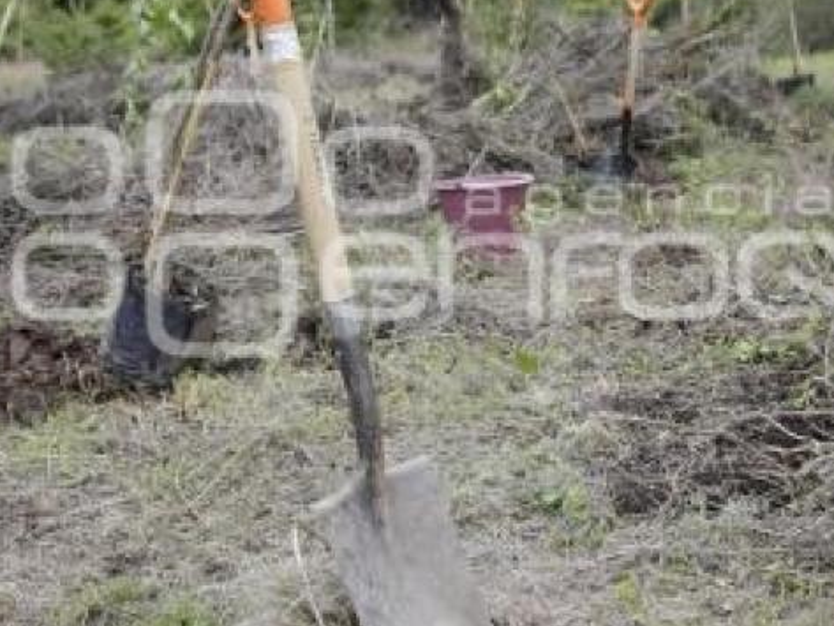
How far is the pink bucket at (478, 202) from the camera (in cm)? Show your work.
Edges: (434, 196), (527, 196)
Physical span ≈ 34.8 cm
Span in pixels = 527 - 434 = 93 px
Focal length ≈ 1330 px
Depth = focal length * physical span / span in pixels = 1330 * 34.8 / 93 = 497.7 cm
